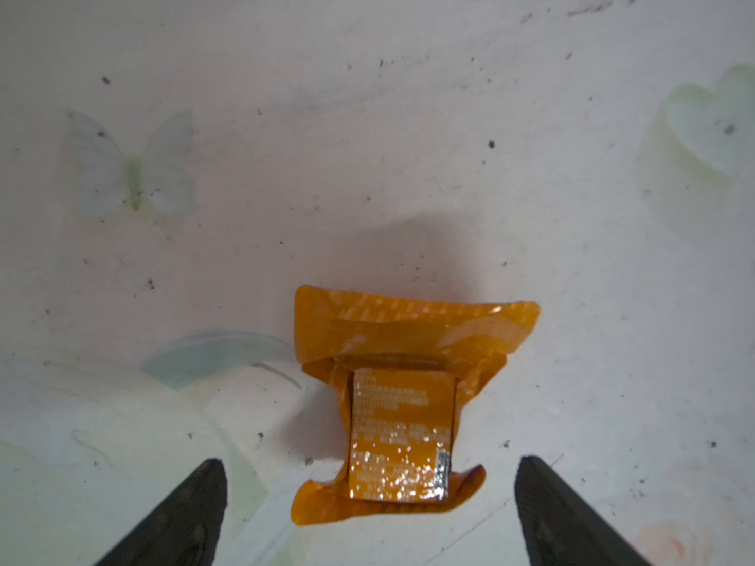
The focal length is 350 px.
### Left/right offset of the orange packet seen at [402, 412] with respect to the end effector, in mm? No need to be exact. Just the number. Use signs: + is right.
8

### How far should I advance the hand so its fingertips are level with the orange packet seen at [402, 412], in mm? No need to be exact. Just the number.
13

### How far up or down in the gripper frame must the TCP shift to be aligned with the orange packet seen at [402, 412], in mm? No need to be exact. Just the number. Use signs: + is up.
10

